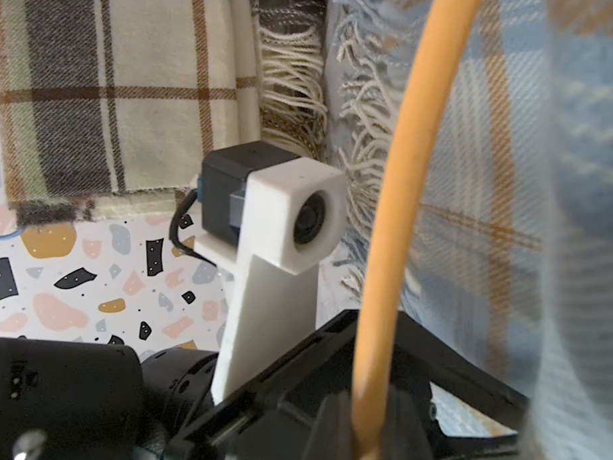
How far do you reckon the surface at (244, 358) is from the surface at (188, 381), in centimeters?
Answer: 5.3 centimeters
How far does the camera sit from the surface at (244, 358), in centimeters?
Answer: 17.3 centimeters
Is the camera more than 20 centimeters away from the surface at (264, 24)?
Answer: yes
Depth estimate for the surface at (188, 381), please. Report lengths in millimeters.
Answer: 214 millimeters
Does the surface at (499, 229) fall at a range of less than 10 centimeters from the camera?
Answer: no
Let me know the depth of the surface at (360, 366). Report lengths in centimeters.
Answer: 8.8 centimeters
